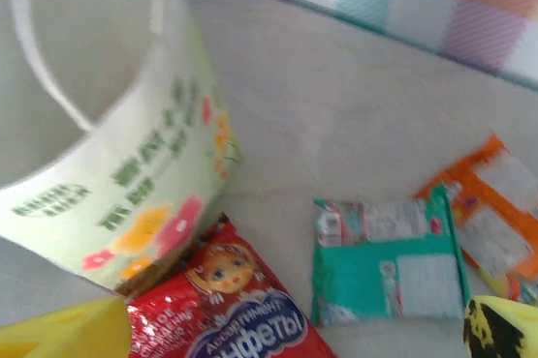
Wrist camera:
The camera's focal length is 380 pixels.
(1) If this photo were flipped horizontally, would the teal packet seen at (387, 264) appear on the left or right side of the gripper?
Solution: left
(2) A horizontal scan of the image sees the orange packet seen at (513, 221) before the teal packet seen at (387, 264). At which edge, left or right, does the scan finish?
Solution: left
